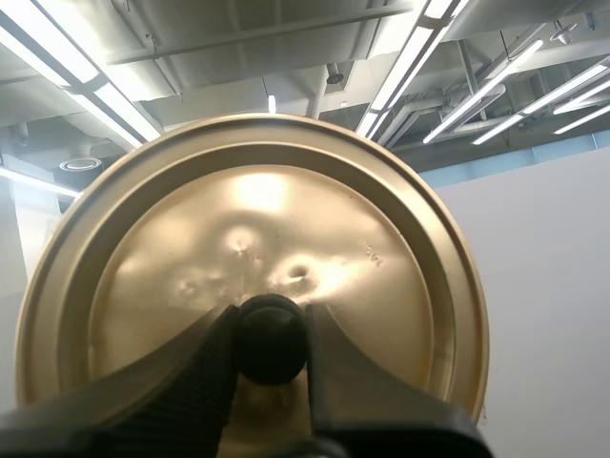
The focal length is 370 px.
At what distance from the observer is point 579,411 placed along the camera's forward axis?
0.475m

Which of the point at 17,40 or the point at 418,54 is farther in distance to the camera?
the point at 418,54

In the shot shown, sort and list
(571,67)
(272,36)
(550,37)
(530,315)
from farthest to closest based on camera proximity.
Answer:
1. (571,67)
2. (550,37)
3. (272,36)
4. (530,315)

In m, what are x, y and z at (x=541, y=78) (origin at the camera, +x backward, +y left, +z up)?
(-4.408, -2.763, 1.795)

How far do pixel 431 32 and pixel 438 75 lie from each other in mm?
1745

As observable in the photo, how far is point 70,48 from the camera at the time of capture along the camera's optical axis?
1657 mm

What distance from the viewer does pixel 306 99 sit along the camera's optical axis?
3.366 metres

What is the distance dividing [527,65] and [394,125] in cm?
149.0

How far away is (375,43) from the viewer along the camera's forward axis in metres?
2.305

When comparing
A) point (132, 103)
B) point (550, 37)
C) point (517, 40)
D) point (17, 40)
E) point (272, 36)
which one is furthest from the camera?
point (517, 40)

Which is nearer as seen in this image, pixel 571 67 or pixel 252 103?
pixel 252 103

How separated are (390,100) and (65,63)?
7.297ft

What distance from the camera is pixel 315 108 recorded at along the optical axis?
3.545 meters

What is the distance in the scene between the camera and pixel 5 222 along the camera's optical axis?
3.216 meters

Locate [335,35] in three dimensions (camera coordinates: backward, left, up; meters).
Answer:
(-2.142, -0.140, 1.117)

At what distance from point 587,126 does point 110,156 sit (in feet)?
19.202

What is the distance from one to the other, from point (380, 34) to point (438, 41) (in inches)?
13.78

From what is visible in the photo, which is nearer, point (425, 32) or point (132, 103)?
point (425, 32)

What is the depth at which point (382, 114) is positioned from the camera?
10.780 ft

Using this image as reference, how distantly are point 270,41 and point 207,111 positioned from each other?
1.291m

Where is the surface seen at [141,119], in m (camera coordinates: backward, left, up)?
(-2.461, 1.138, 0.724)

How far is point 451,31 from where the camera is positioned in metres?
2.392

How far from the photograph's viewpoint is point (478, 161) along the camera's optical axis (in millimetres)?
4852
